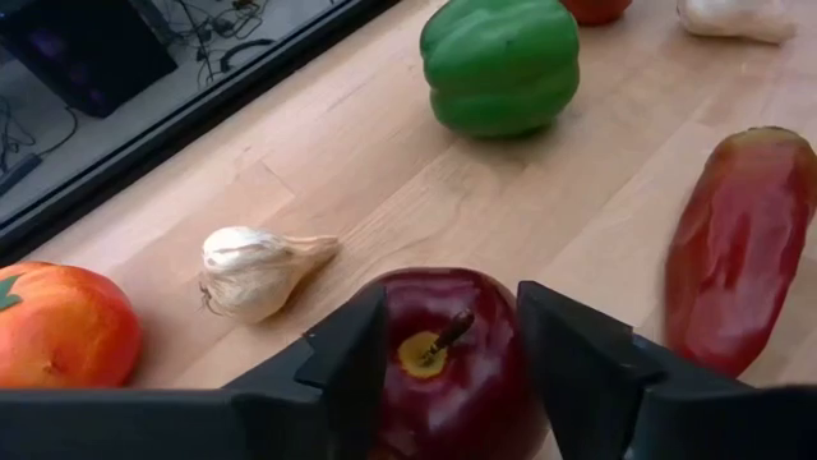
1. Suppose a haze effect is added that grows stronger toward the bottom of the picture; which of the green pepper at (x=498, y=44) or the red apple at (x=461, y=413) looks hazier? Format: JSON
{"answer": "the red apple"}
2. Relative to the red chili at (x=738, y=240), is the camera's pointing error a rightward one? Format: JSON
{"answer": "no"}
3. If we want the red chili at (x=738, y=240) and the red apple less likely to touch, which way should the red chili at (x=738, y=240) be nudged sideways in the picture, right or left? Format: JSON
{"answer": "right"}
